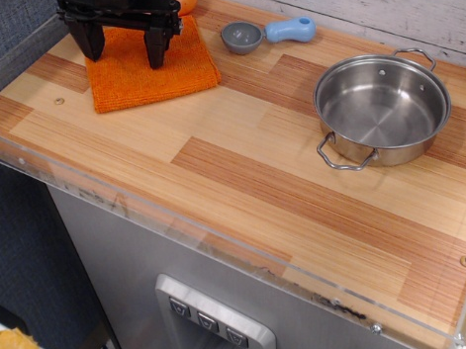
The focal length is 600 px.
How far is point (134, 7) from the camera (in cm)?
46.3
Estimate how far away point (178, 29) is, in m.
0.477
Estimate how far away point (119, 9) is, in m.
0.459
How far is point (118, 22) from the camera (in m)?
0.482
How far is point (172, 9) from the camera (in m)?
0.464
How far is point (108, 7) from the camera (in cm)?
45.9
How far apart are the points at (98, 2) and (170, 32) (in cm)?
6.0
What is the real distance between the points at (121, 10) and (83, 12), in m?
0.041
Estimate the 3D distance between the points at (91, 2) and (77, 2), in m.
0.011
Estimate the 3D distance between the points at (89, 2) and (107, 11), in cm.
1.7
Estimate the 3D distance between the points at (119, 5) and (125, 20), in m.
0.024
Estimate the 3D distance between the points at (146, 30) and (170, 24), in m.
0.021
